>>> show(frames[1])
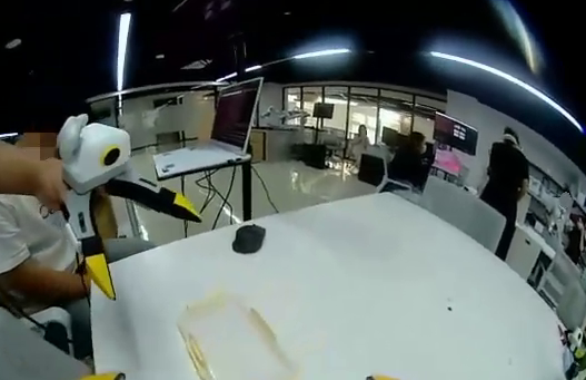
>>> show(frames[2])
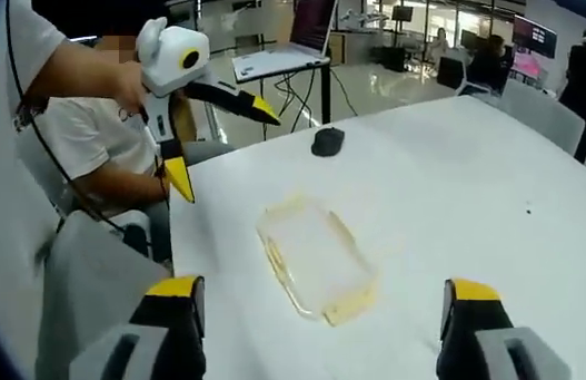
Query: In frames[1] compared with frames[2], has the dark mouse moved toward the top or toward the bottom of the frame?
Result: Toward the bottom.
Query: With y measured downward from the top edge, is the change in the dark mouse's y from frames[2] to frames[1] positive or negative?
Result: Positive.
